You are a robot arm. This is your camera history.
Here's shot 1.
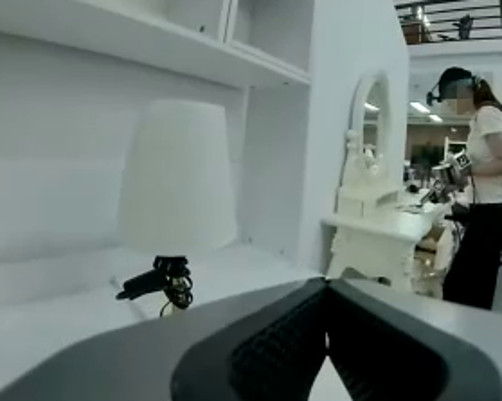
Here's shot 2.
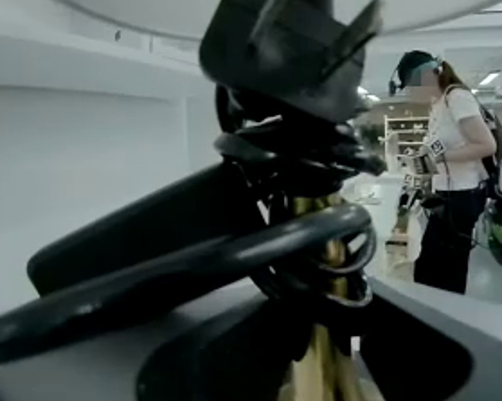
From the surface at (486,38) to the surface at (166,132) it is 155.3 inches.
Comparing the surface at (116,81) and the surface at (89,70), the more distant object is the surface at (116,81).
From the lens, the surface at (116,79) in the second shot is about 15.5 inches away.
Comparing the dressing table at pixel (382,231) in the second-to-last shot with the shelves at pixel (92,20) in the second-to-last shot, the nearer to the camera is the shelves.
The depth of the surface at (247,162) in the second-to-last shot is 30.7 inches.
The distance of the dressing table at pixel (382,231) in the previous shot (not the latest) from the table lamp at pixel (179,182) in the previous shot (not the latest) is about 38.1 inches.
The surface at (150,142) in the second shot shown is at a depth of 21.6 inches.
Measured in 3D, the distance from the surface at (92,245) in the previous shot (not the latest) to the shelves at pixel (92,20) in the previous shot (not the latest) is 16.8 inches.
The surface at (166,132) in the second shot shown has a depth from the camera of 22.7 inches.
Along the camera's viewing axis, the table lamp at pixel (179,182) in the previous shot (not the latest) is 11.4 inches out.
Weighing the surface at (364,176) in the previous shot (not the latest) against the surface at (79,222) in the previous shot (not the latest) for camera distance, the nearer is the surface at (79,222) in the previous shot (not the latest).
